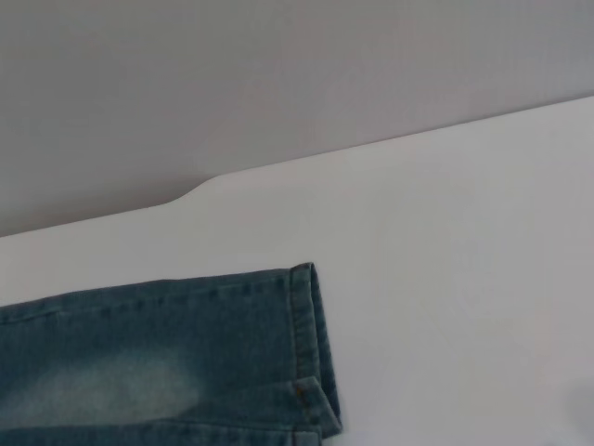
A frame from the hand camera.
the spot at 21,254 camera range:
53.1 cm
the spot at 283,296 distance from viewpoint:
42.7 cm
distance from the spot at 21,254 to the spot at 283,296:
27.1 cm
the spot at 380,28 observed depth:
40.3 cm
